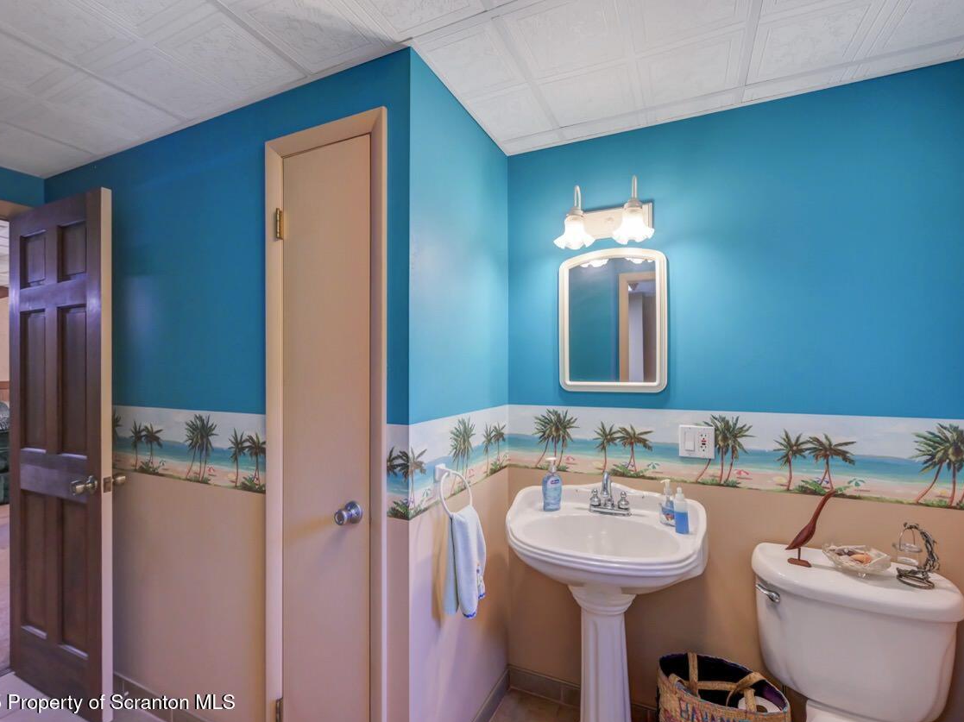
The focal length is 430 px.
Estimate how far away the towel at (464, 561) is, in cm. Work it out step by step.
Opposite edges: (471, 504), (464, 616)
Actual size ≈ 35.0 cm
Apparent size = √((471 − 464)² + (616 − 504)²) = 112 px
Depth = focal length × actual size ÷ apparent size = 430 × 35.0 ÷ 112 = 134.4 cm
